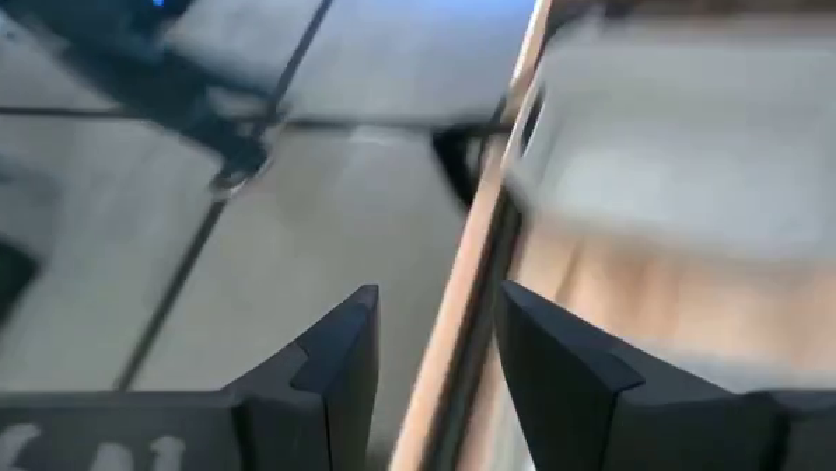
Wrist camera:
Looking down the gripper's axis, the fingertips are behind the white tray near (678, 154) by 0.227 metres.
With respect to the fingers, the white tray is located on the right.
